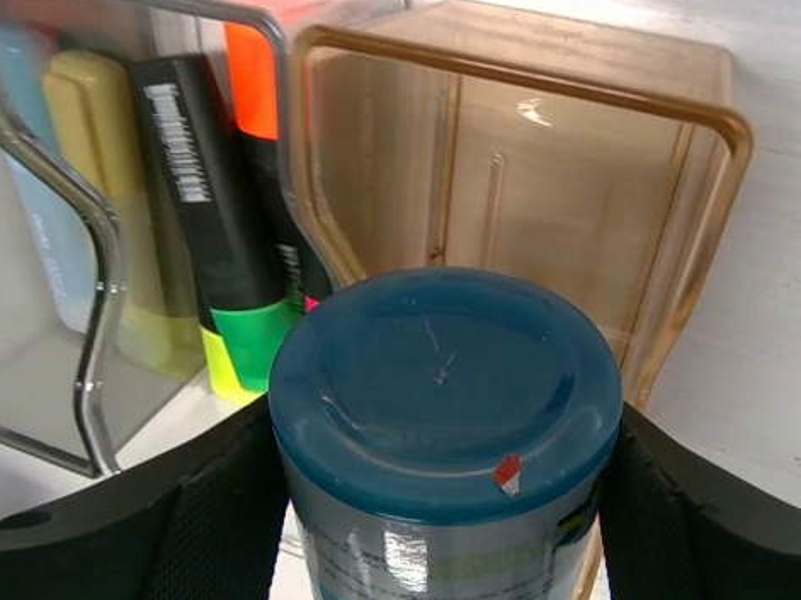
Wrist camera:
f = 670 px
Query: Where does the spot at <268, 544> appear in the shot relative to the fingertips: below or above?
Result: In the shot, the spot at <268, 544> is below the fingertips.
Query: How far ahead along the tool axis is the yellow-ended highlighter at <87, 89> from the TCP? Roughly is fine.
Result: It's 0.10 m.
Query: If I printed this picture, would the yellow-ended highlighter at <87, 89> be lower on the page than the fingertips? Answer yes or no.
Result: No.
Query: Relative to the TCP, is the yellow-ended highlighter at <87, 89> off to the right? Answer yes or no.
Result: no
